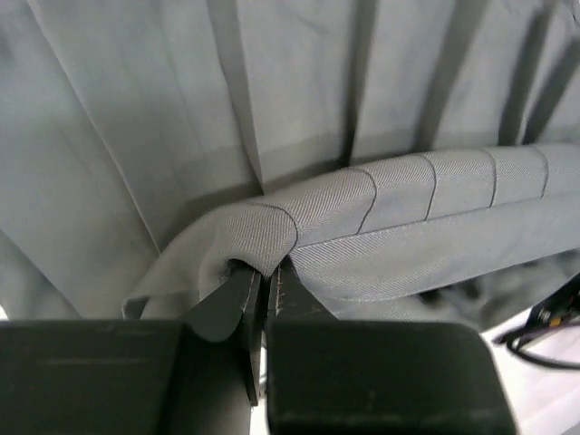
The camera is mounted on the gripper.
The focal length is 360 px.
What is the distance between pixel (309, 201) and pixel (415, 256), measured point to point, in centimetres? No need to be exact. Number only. 7
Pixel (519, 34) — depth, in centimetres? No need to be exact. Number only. 20
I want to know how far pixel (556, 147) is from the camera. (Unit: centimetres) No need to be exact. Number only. 22
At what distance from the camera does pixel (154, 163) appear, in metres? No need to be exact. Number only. 0.18
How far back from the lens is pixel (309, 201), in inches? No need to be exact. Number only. 6
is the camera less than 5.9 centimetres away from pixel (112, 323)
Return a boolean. true
